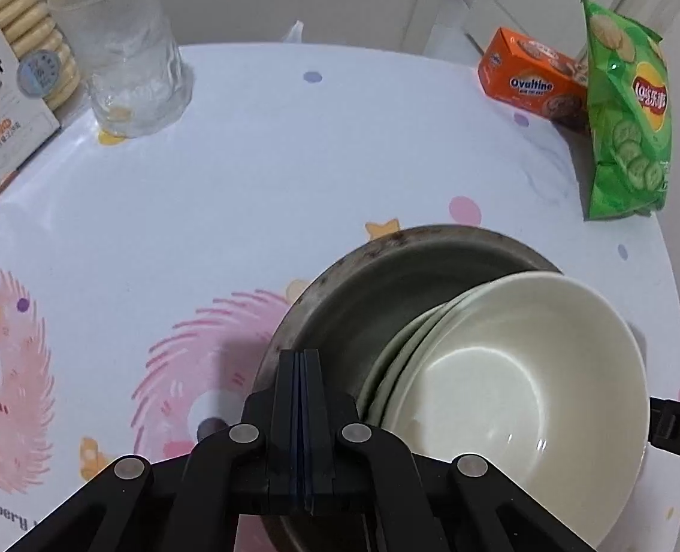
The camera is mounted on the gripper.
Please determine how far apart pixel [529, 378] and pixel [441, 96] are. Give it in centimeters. 23.5
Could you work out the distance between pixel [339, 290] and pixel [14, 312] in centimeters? 20.4
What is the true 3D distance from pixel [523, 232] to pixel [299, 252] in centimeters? 16.0
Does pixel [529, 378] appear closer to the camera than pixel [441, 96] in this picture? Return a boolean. true
